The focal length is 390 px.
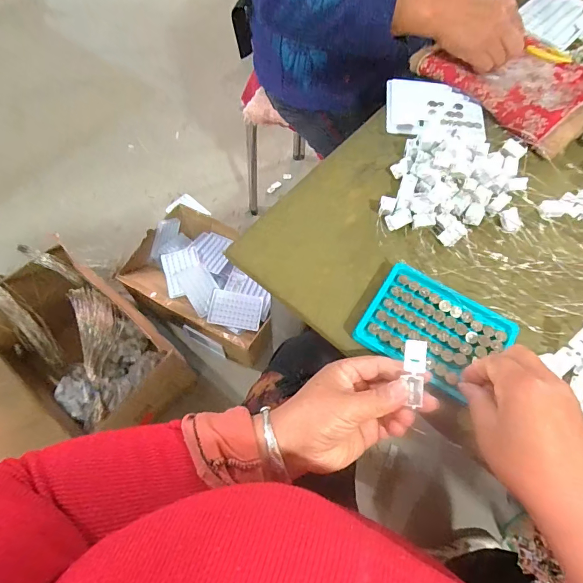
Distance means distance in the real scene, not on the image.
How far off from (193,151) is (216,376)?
88.1 cm

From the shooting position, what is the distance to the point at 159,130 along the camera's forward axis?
5.205 feet

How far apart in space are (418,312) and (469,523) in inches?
31.87

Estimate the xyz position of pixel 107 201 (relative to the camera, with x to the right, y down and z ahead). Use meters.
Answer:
(-0.677, -0.330, 1.456)

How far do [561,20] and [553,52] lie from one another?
100 millimetres

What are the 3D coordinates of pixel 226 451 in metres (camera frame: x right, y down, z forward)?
(-0.052, 0.126, 0.311)

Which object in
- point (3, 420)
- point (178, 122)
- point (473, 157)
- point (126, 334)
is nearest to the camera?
point (473, 157)

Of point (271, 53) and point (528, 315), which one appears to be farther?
point (271, 53)

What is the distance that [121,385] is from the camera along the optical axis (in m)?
0.99

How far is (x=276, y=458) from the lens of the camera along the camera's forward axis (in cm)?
32.3

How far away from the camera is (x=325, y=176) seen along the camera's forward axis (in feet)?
1.60

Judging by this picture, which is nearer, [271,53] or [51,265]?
[271,53]

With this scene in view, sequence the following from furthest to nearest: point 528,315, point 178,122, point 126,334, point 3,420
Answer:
point 178,122 → point 126,334 → point 3,420 → point 528,315

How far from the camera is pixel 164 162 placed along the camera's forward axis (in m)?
1.52

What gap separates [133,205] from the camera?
1.47m

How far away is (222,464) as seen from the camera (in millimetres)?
307

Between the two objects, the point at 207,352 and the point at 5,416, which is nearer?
the point at 5,416

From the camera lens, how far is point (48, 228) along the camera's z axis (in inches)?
53.53

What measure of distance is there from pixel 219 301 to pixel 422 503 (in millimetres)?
717

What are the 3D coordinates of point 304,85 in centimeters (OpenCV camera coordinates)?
(2.5, -39.0, 74.6)

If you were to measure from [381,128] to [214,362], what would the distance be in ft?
2.63

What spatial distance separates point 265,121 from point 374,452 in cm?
87.5

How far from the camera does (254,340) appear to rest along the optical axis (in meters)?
0.98
